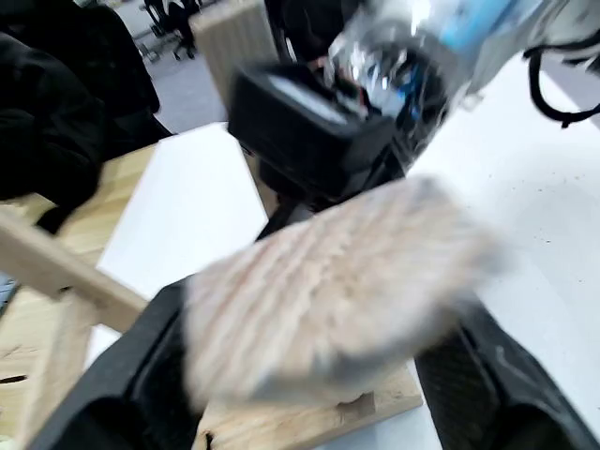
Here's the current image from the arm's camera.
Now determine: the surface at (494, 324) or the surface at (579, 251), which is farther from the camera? The surface at (579, 251)
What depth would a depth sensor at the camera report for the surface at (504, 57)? Approximately 6.0 inches
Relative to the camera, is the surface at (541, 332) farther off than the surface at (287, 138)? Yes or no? Yes
